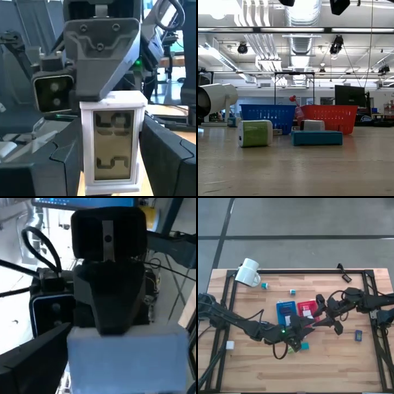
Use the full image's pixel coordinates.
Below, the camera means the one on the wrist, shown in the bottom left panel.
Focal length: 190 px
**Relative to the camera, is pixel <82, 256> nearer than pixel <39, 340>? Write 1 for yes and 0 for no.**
0

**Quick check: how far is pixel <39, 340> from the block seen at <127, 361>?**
Roughly 1.6 in.

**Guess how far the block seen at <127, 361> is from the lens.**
Depth: 3.5 in.

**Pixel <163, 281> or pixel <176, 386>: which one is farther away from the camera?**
It's pixel <163, 281>.

